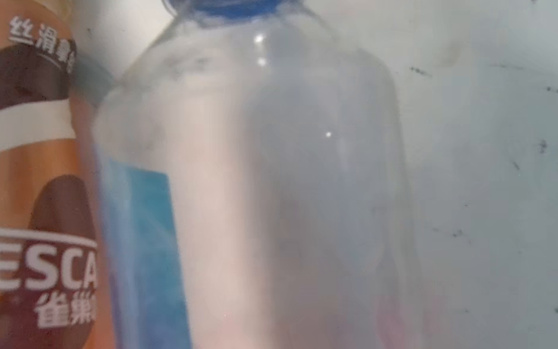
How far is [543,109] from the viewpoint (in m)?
0.11

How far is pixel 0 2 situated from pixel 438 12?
0.398 feet

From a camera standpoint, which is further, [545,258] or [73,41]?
[73,41]

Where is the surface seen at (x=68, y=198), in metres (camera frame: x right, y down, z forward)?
(-0.057, 0.007, 0.111)

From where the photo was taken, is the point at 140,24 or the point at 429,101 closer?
the point at 429,101

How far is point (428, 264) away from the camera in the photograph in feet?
0.37

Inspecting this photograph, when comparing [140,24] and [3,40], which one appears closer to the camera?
[3,40]

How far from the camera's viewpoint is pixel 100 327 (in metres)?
0.13

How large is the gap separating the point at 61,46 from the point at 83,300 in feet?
0.23

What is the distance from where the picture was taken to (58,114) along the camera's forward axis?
4.64 inches

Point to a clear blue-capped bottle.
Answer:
(266,190)

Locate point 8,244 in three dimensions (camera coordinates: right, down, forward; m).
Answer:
(-0.060, 0.015, 0.091)

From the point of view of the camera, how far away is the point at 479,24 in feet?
0.38

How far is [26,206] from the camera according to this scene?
97 mm

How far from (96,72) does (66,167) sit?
40 millimetres

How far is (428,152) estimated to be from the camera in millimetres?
115

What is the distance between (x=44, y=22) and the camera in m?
0.12

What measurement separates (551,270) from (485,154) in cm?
3.4
